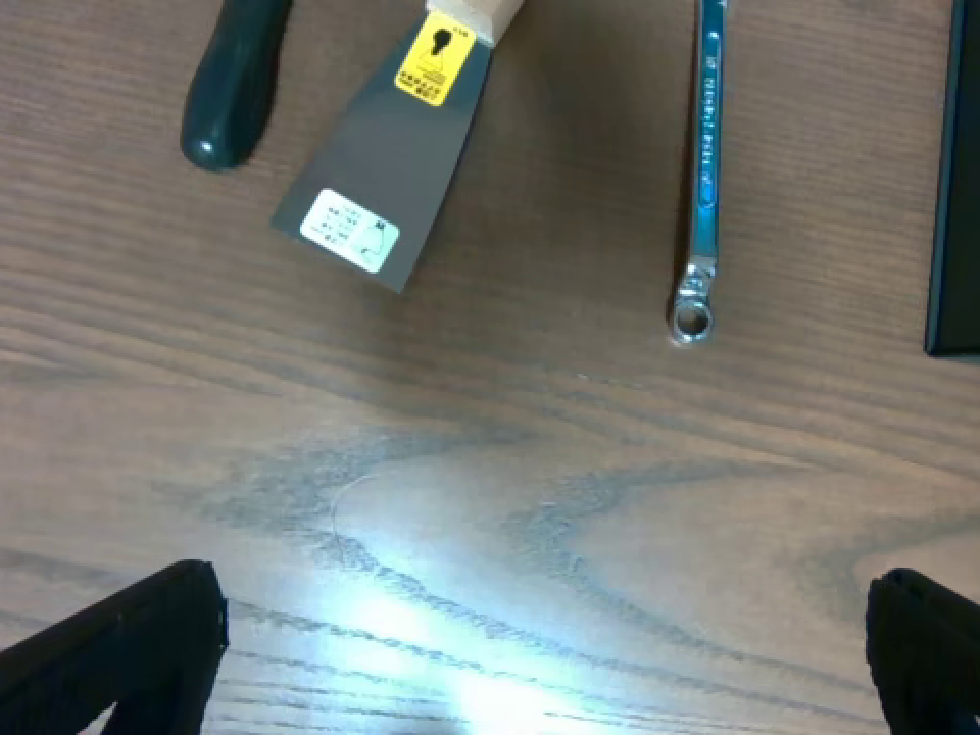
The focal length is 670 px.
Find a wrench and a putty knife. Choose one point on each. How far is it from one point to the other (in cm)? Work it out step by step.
Wrench: at (691, 313), depth ≈ 24.2 cm
Putty knife: at (364, 201), depth ≈ 22.7 cm
Gap in the image plane ≈ 12.1 cm
Depth gap = 24.2 − 22.7 = 1.5 cm
Distance = √(gap in the image plane² + depth gap²) = √(12.1² + 1.5²) = 12.2 cm
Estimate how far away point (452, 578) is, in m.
0.234
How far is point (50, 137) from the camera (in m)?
0.223
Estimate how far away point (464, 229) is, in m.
0.238
